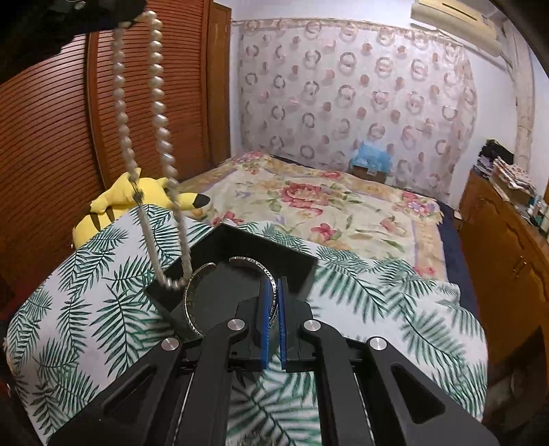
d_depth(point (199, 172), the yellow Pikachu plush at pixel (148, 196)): 25 inches
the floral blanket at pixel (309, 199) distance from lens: 40 inches
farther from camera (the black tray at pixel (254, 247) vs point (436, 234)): Point (436, 234)
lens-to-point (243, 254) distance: 10 inches
